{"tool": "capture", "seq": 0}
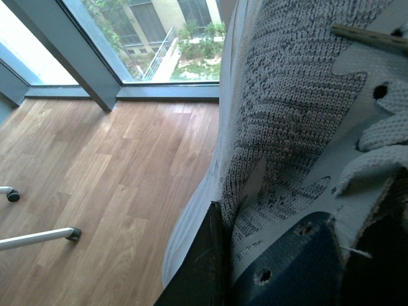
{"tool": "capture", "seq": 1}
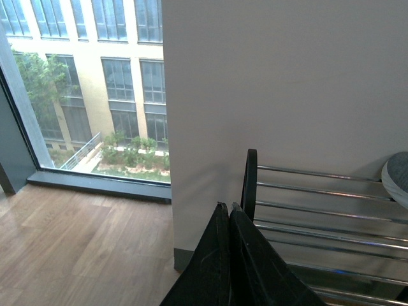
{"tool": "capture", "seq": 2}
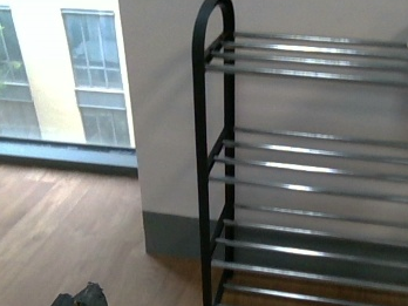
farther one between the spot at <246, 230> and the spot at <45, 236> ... the spot at <45, 236>
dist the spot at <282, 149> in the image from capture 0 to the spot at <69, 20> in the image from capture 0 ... 1.204 m
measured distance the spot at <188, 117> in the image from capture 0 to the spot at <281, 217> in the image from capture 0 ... 1.084 m
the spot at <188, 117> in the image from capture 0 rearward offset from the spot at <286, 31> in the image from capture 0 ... 1.058 m
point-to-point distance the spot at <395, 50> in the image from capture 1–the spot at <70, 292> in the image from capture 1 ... 1.057 m
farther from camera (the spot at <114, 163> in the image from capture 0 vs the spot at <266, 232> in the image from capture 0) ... the spot at <114, 163> in the image from capture 0
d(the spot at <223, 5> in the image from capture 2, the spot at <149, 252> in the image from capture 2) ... 0.590 m
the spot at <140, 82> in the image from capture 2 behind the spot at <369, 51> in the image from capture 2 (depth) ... 0.166 m
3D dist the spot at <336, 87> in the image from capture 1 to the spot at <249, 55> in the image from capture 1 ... 0.174 m
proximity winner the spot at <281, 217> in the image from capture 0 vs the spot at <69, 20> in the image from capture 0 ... the spot at <281, 217> in the image from capture 0
